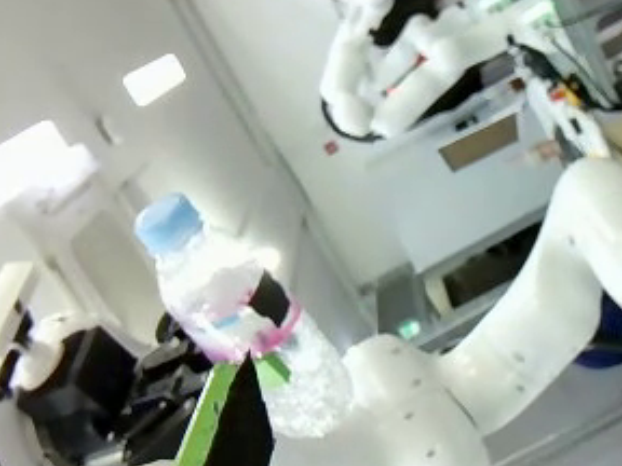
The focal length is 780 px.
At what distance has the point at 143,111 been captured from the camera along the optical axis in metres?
4.189

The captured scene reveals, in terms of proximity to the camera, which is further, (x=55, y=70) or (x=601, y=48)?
(x=55, y=70)

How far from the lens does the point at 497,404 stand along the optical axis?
838 millimetres

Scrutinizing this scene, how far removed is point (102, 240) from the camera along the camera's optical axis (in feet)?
10.052

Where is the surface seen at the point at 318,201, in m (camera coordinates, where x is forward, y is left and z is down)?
(6.129, -0.054, -0.240)

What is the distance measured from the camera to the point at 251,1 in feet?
18.935

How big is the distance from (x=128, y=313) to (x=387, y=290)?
3429mm

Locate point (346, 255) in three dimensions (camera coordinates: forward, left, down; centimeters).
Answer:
(619.9, -27.4, 17.9)

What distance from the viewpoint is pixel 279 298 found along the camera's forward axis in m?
0.412

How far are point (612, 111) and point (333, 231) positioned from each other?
13.218ft

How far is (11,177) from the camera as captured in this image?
2.720 meters

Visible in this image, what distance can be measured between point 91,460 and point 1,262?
7.261 ft

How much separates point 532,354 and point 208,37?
539.0cm

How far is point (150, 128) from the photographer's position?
4149 millimetres

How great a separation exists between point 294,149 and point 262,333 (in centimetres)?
569.5

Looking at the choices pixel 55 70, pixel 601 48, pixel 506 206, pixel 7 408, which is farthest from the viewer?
pixel 506 206

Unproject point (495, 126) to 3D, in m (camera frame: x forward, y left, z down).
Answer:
(3.193, -0.762, -0.442)

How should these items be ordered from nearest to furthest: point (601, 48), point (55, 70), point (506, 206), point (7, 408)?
point (7, 408)
point (601, 48)
point (55, 70)
point (506, 206)

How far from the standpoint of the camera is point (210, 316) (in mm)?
405

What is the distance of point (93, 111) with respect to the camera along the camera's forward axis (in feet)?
12.034

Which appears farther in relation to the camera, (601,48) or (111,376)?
(601,48)

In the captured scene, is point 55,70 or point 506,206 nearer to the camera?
point 55,70

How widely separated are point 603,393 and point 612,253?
3.653 metres
